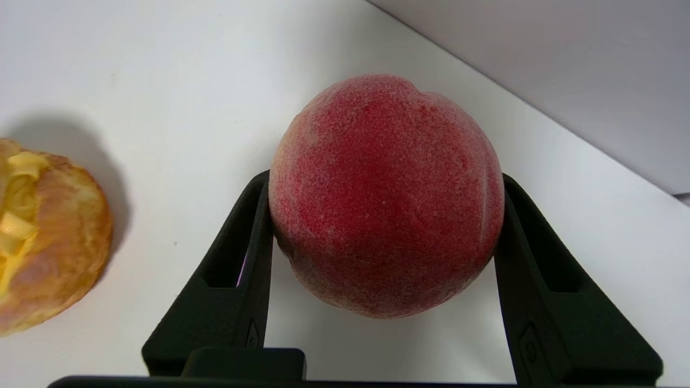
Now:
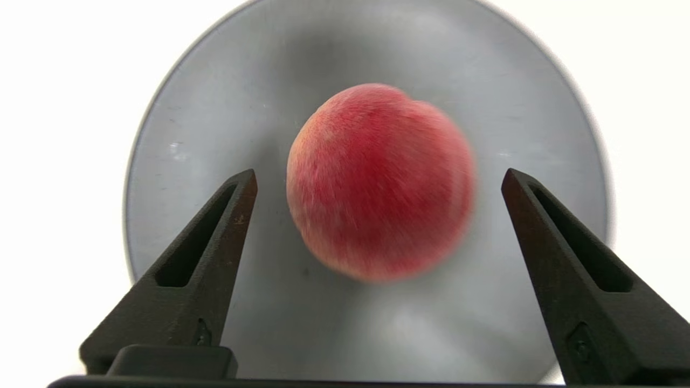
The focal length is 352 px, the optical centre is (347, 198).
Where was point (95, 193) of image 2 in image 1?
out of view
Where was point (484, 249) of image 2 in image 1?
out of view
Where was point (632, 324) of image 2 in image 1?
on the gripper
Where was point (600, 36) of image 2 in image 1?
out of view
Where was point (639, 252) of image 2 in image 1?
out of view
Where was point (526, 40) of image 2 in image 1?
out of view
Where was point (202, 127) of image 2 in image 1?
out of view
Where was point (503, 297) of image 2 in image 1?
out of view
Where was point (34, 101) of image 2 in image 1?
out of view
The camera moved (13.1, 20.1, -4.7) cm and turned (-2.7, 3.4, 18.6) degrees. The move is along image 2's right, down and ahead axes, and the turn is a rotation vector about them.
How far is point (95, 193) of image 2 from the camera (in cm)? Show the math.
Same point in image 1: out of view, so can't triangulate
Depth by eye ≈ 19.5 cm
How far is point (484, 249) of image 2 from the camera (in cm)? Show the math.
Same point in image 1: out of view, so can't triangulate
Depth by eye ≈ 18.0 cm
